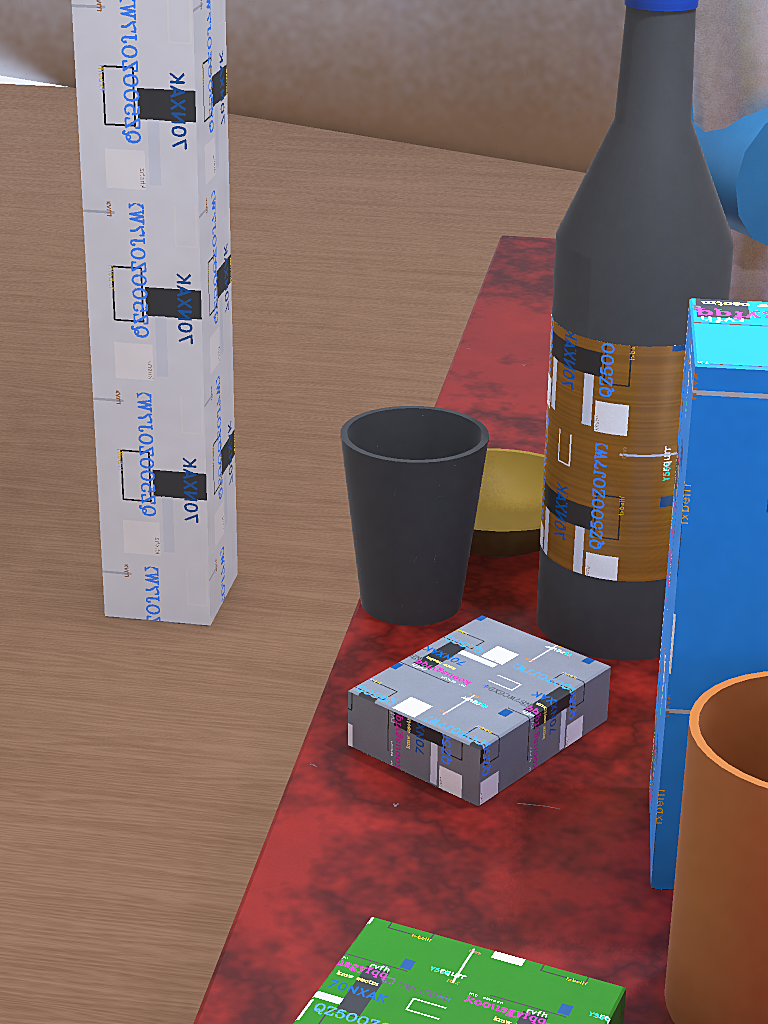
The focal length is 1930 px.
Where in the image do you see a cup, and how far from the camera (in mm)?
(413, 508), 866 mm

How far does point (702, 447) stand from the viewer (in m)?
0.64

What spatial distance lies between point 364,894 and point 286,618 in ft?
5.93

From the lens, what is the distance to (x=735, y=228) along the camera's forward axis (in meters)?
1.13

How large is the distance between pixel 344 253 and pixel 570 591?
3154 millimetres

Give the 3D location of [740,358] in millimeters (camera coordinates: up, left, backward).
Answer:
(50, -117, -633)

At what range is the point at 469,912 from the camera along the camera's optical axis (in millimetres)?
700

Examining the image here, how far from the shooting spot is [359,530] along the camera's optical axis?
88.8cm

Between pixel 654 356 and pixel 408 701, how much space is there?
178 mm

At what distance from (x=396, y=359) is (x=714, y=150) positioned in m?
2.29

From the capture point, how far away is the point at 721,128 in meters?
1.11

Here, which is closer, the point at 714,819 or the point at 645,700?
the point at 714,819

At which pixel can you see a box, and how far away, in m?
(478, 708), 0.778 m

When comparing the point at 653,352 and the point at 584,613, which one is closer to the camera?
the point at 653,352

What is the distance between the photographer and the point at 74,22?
86.04 inches

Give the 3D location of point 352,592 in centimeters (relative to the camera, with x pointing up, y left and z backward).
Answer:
(-10.8, 4.2, -258.1)

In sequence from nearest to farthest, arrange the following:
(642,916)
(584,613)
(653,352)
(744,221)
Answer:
(642,916)
(653,352)
(584,613)
(744,221)

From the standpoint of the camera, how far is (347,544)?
8.907 ft

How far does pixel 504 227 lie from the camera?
4152 millimetres
